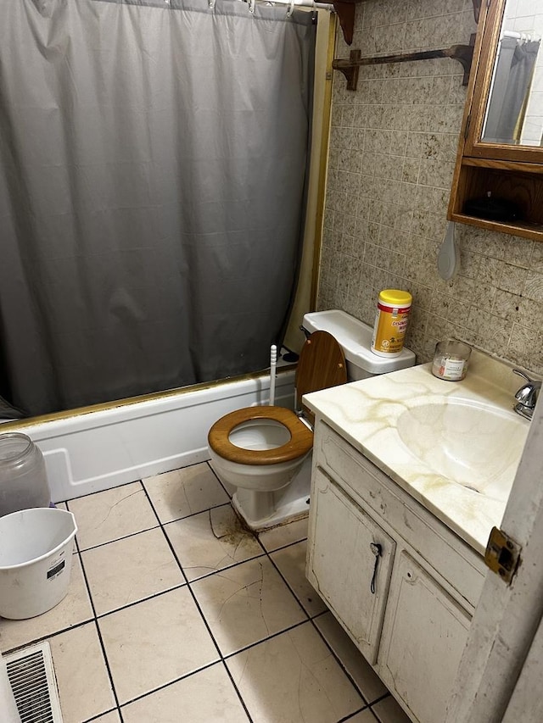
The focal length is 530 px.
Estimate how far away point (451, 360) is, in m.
1.544
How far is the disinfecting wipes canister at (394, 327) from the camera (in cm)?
172.2
